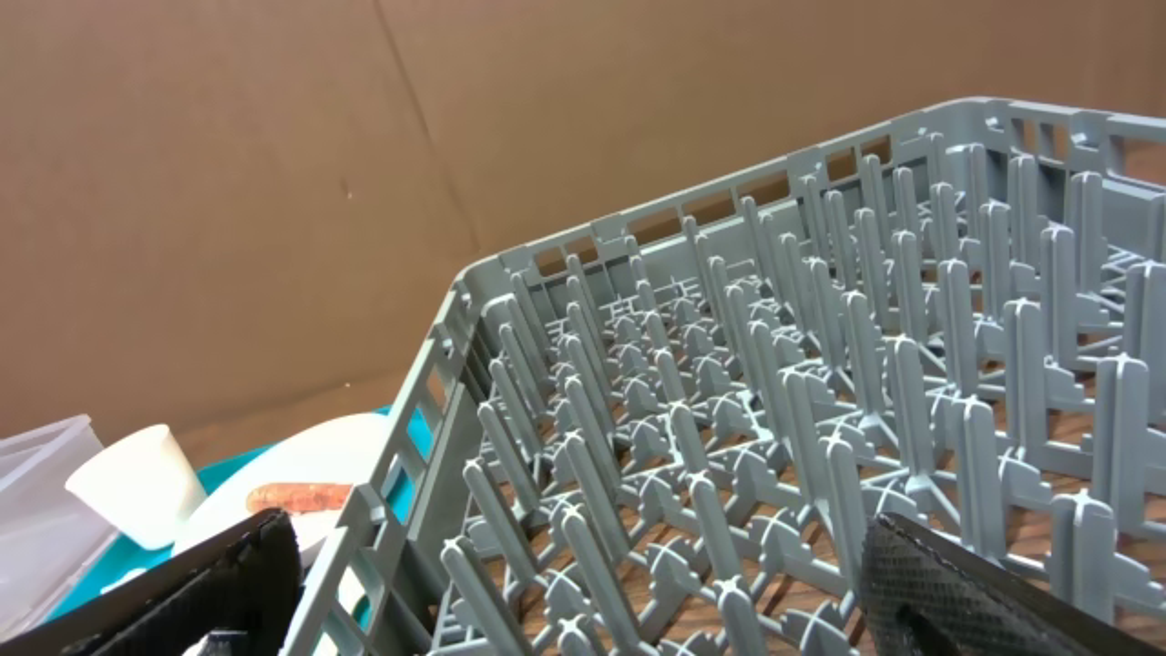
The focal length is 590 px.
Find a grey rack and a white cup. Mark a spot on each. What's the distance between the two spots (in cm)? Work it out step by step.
Grey rack: pixel (804, 339), depth: about 43.1 cm
White cup: pixel (135, 481), depth: about 47.0 cm
Offset across the image: about 53.3 cm
Depth offset = 47.0 - 43.1 = 3.9 cm
Straight-line distance = sqrt(offset across the image^2 + depth offset^2) = sqrt(53.3^2 + 3.9^2) = 53.4 cm
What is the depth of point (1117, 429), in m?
0.219
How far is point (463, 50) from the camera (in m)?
0.527
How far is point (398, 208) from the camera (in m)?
0.597
